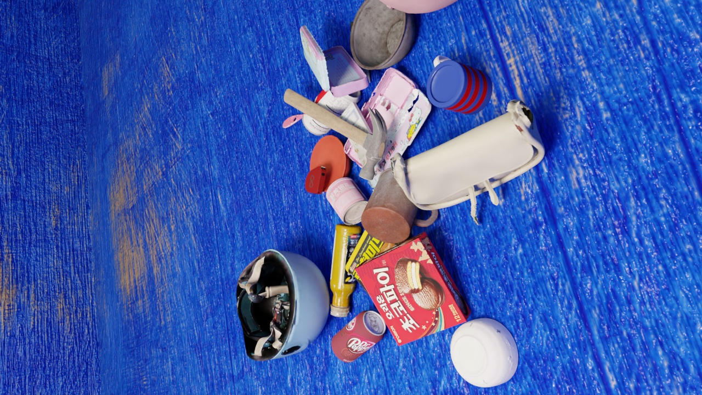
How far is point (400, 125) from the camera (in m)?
0.924
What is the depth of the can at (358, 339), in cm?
98.2
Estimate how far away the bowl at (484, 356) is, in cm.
78.2
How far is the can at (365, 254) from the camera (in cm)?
93.0
